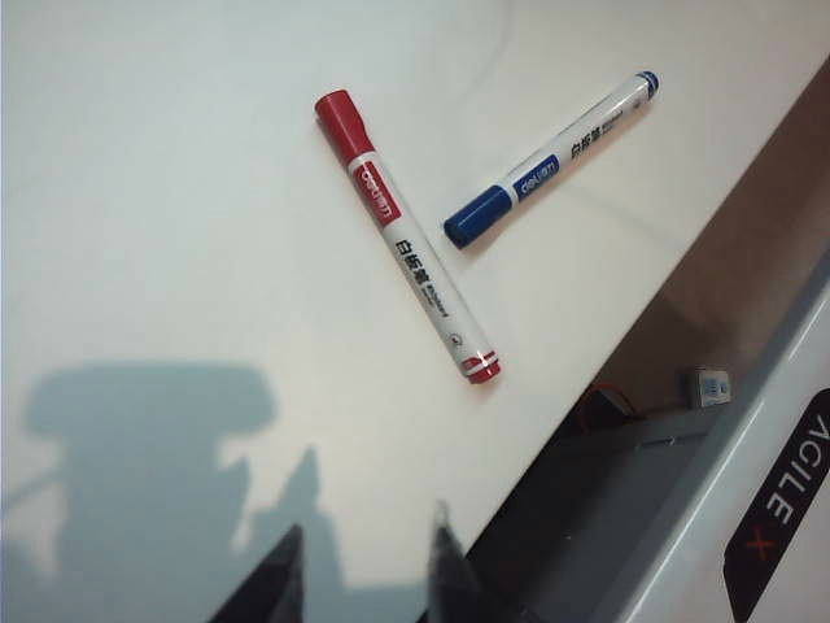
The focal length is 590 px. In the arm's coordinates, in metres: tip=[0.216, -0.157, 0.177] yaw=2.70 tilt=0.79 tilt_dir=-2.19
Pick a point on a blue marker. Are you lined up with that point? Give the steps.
Blue marker: pixel (471, 221)
Going straight down, the gripper lands at: (332, 504)
Offset right in the picture ~ 0.052 m
Offset up in the picture ~ 0.123 m
Picture right, in the arm's axes = (cos(yaw), sin(yaw)) = (cos(2.70), sin(2.70)) = (-0.904, 0.427)
Picture up, in the arm's axes = (-sin(yaw), cos(yaw)) = (-0.427, -0.904)
Move = offset right * picture right + offset up * picture up = 0.052 * (-0.904, 0.427) + 0.123 * (-0.427, -0.904) = (-0.100, -0.089) m
New position = tip + move = (0.216, -0.157) + (-0.100, -0.089) = (0.116, -0.246) m
Distance to move = sqrt((-0.100)**2 + (-0.089)**2) = 0.134 m
Lined up (within 0.02 m)? 0.134 >= 0.02, so no
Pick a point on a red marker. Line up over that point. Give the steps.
Red marker: pixel (476, 360)
Going straight down, the gripper lands at: (332, 504)
Offset right in the picture ~ 0.056 m
Offset up in the picture ~ 0.061 m
Picture right, in the arm's axes = (cos(yaw), sin(yaw)) = (cos(2.70), sin(2.70)) = (-0.904, 0.427)
Picture up, in the arm's axes = (-sin(yaw), cos(yaw)) = (-0.427, -0.904)
Move = offset right * picture right + offset up * picture up = 0.056 * (-0.904, 0.427) + 0.061 * (-0.427, -0.904) = (-0.077, -0.031) m
New position = tip + move = (0.216, -0.157) + (-0.077, -0.031) = (0.139, -0.188) m
Distance to move = sqrt((-0.077)**2 + (-0.031)**2) = 0.083 m
Lined up before moving (within 0.02 m)? 0.083 >= 0.02, so no
